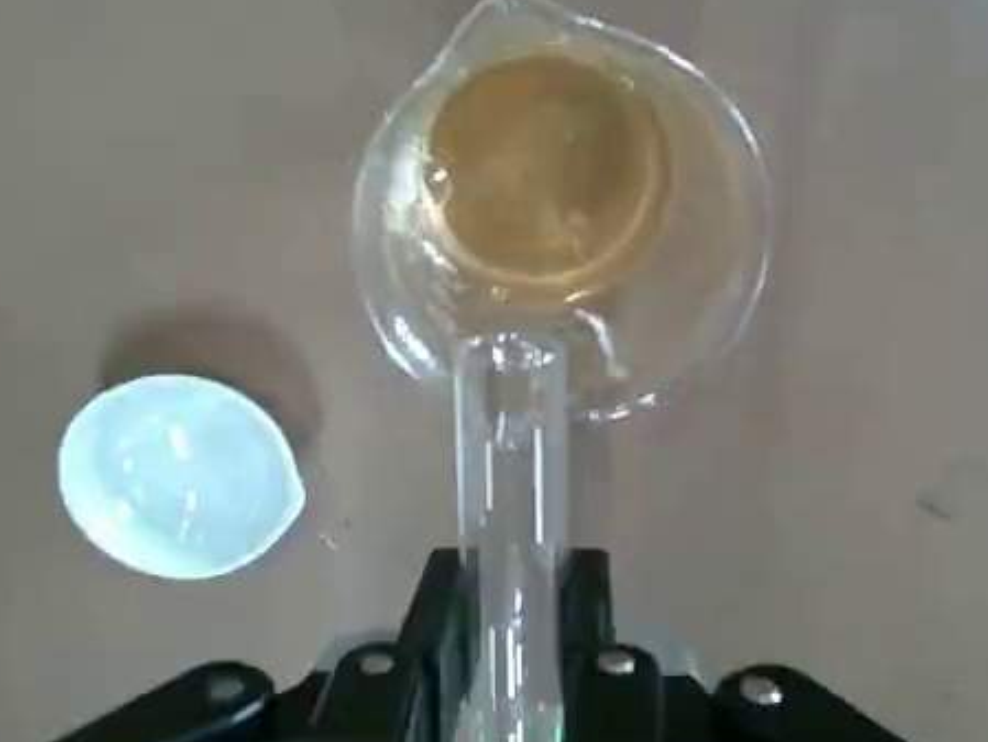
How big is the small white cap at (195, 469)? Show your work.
Physical size ≈ 6.7 cm
Endpoints: (72, 519), (282, 435)
Size in the image = √((282 − 72)² + (519 − 435)²) = 226 px
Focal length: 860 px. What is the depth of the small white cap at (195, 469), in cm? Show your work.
Distance = focal length × physical size ÷ size in the image = 860 × 6.7 ÷ 226 = 25.5 cm
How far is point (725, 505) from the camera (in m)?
0.300
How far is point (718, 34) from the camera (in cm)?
24.3
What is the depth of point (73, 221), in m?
0.242
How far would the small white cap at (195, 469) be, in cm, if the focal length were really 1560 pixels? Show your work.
Distance = focal length × physical size ÷ size in the image = 1560 × 6.7 ÷ 226 = 46.2 cm
